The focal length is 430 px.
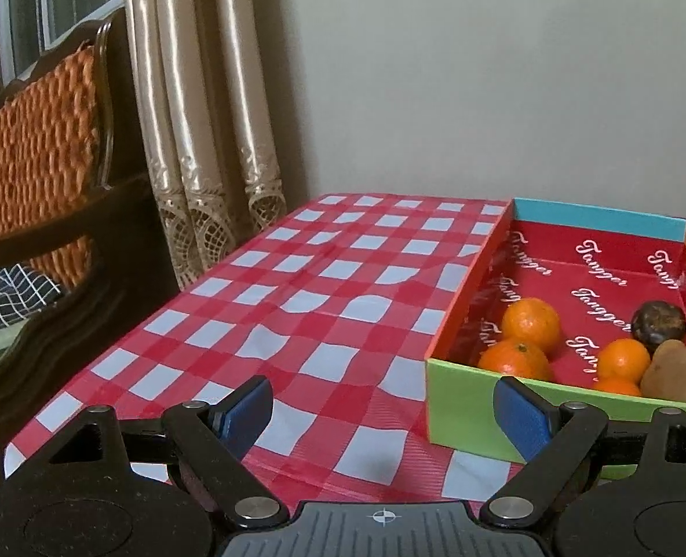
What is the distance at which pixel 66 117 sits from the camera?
2.223 feet

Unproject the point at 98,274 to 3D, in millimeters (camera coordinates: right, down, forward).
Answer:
(-438, -7, 686)

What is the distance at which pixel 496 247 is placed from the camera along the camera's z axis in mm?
308

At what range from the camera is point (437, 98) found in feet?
1.80

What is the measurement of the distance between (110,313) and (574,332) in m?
0.69

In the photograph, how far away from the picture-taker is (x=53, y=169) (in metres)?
0.72

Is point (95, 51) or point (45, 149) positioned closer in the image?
point (95, 51)

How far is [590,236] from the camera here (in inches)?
13.13

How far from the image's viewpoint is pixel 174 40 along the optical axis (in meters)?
0.51

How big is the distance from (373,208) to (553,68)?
0.30 m

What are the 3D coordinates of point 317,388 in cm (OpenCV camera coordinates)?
(-1.7, 6.8, 26.2)

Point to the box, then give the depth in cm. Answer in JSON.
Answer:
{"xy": [462, 407], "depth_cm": 18.6}

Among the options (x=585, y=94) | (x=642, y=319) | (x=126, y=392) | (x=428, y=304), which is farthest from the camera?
(x=585, y=94)

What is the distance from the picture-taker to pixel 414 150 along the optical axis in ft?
1.97

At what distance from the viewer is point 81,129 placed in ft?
2.15

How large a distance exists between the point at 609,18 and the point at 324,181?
0.50 meters

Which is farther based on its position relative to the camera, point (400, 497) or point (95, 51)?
point (95, 51)

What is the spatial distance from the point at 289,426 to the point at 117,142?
0.64 m
